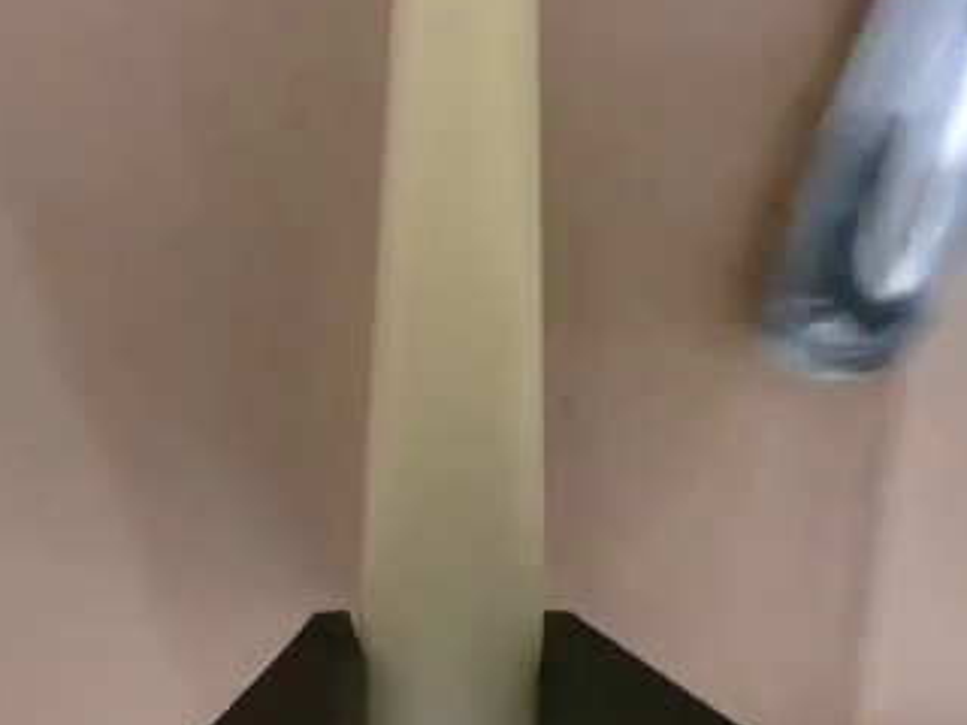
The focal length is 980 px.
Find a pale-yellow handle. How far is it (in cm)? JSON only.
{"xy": [454, 391], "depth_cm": 9.1}
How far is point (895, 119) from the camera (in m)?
0.092
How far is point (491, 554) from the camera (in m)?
0.093
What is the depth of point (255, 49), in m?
0.087
